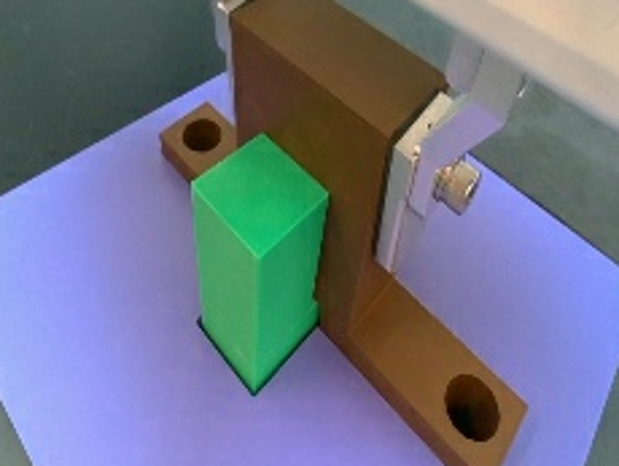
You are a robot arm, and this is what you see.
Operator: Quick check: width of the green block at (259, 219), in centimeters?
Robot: 3.9 centimeters
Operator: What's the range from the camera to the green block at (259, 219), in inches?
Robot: 4.8 inches
